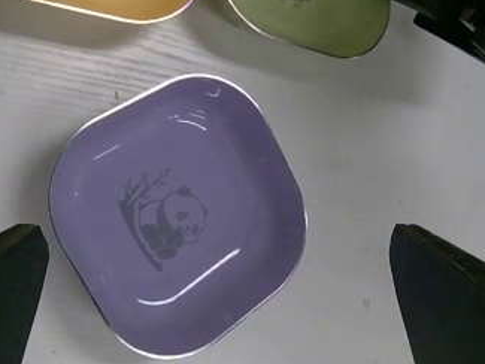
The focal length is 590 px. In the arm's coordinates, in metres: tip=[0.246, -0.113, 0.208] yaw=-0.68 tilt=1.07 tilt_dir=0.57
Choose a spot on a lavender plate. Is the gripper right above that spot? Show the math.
Lavender plate: at (178, 217)
Spot straight below the gripper: (55, 231)
Offset right in the image ~ 0.075 m
Offset up in the image ~ 0.008 m
Image right, in the arm's axes = (cos(yaw), sin(yaw)) = (cos(-0.68), sin(-0.68)) = (0.778, -0.629)
Image up, in the arm's axes = (-sin(yaw), cos(yaw)) = (0.629, 0.778)
Move = offset right * image right + offset up * image up = 0.075 * (0.778, -0.629) + 0.008 * (0.629, 0.778) = (0.063, -0.041) m
Target = tip + move = (0.246, -0.113) + (0.063, -0.041) = (0.309, -0.154) m
Length of the move = sqrt(0.063**2 + (-0.041)**2) = 0.075 m
Lined up (within 0.02 m)? 0.075 >= 0.02, so no
